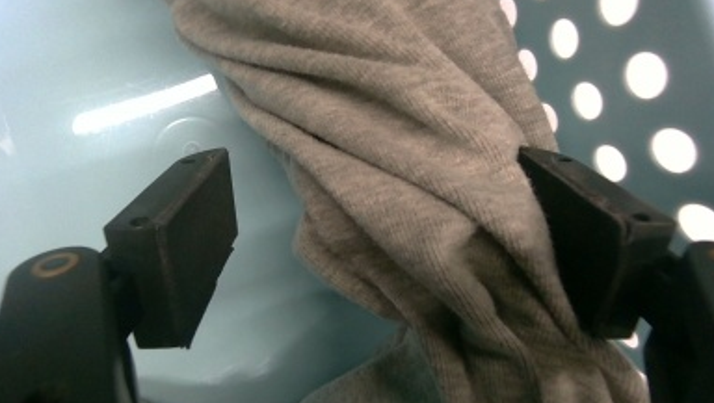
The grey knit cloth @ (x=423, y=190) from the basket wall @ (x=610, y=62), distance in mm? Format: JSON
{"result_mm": 46}
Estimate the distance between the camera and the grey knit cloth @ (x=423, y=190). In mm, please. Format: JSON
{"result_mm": 83}
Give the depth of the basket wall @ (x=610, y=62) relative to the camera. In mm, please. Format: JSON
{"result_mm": 82}
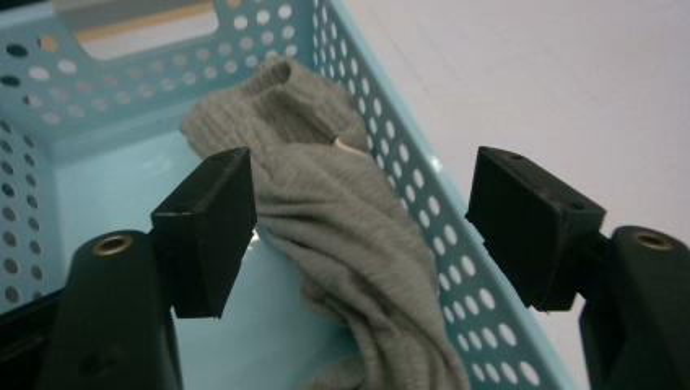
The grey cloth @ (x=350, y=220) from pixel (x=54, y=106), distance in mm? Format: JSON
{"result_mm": 212}
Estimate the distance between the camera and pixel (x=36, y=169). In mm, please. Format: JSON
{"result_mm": 222}
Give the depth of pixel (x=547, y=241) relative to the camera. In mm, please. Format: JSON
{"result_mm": 77}
